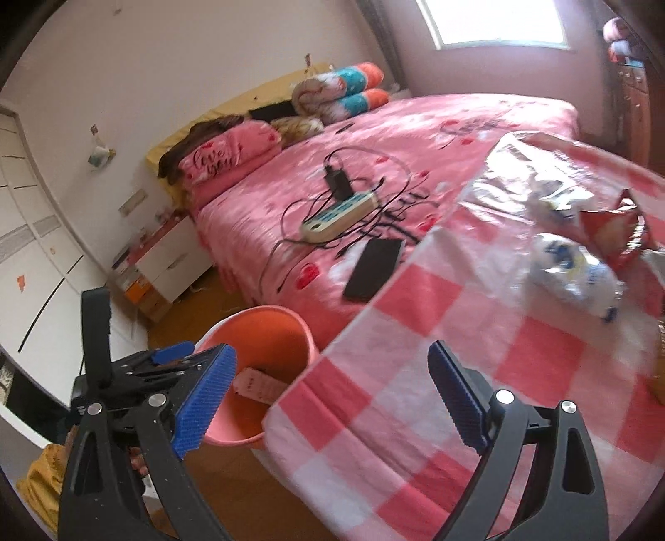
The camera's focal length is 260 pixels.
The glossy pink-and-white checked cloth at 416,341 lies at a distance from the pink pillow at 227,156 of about 150cm.
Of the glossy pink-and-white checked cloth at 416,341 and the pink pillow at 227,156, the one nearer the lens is the glossy pink-and-white checked cloth.
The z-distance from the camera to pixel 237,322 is 38cm.
